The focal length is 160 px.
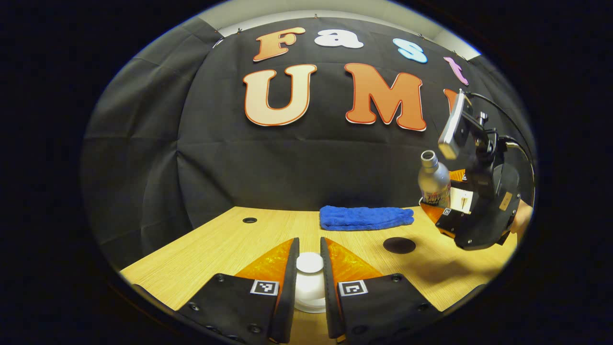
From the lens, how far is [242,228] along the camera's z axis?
0.464 meters

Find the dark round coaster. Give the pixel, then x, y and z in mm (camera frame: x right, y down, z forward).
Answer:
[399,245], at (252, 215, 324)

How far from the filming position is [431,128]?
472 millimetres

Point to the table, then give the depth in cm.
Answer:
(230, 239), 37.2 cm

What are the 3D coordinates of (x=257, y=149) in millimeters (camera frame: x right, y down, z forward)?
(-208, -126, 609)

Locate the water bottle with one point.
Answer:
[434,184]

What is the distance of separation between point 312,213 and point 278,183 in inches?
8.01

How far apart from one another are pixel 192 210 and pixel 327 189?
67.3 centimetres

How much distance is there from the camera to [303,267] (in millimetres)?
94

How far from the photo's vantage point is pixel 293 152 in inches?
23.58

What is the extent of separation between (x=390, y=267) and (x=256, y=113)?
2.428 feet

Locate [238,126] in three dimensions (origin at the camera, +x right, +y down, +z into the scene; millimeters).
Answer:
(-299, -246, 586)

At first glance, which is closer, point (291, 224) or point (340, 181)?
point (291, 224)

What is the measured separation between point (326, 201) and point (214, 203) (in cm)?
52.5

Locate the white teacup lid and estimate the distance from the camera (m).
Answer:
[309, 263], 0.099 m

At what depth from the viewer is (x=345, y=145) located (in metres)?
0.566

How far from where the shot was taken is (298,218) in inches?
23.04

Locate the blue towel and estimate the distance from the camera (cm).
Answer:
[366, 217], 49.6 cm

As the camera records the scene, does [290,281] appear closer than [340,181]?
Yes

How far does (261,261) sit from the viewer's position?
0.093m

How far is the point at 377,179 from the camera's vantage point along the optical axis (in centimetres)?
58.2

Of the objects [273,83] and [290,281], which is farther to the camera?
[273,83]
